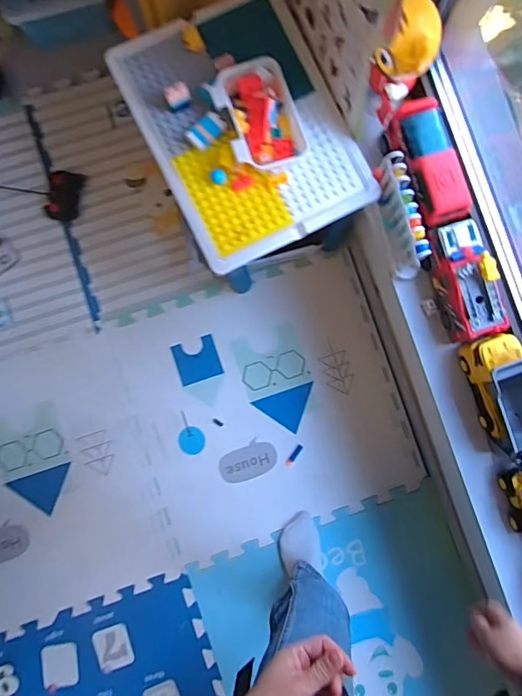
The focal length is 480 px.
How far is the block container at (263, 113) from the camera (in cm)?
76.5
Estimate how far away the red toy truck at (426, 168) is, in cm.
77.8
